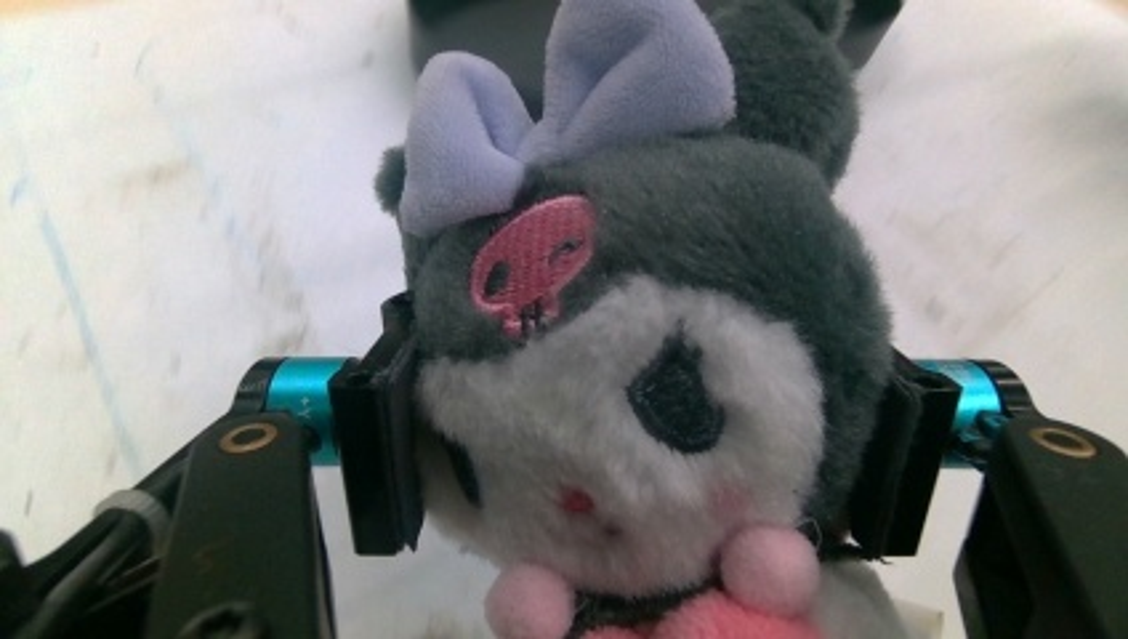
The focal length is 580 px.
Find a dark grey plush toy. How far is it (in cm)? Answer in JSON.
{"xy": [653, 323], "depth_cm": 7.2}
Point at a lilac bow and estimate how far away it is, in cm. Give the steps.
Pixel: (637, 59)
Edges: (406, 156), (715, 35)
Apparent size = √((715 - 406)² + (156 - 35)²) = 332 px
Real size ≈ 4.5 cm
Depth = focal length × real size / apparent size = 580 × 4.5 / 332 = 7.9 cm
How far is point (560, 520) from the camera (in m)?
0.08
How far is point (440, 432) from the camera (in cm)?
8.2
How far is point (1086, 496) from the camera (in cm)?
6.1
